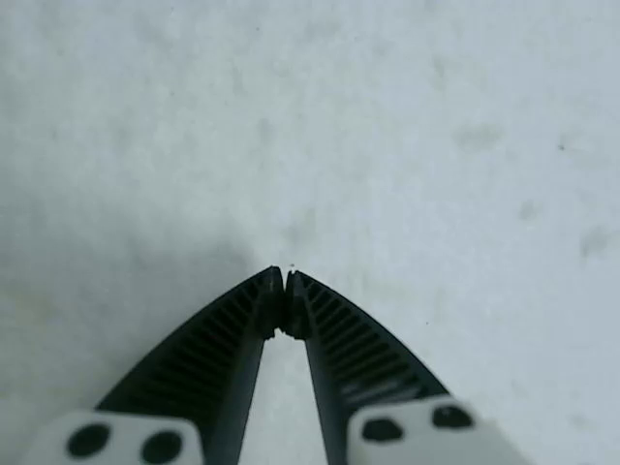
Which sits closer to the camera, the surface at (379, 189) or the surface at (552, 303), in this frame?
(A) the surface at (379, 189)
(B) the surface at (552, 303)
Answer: (A) the surface at (379, 189)
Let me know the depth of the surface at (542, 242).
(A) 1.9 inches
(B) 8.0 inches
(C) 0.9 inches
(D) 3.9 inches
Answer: (B) 8.0 inches
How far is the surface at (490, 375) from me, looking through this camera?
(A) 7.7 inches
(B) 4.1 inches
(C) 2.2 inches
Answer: (A) 7.7 inches
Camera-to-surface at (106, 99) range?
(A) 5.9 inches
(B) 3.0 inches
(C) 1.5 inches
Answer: (A) 5.9 inches
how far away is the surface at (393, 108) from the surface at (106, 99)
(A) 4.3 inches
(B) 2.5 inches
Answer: (A) 4.3 inches
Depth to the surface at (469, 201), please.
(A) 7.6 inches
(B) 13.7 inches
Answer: (A) 7.6 inches
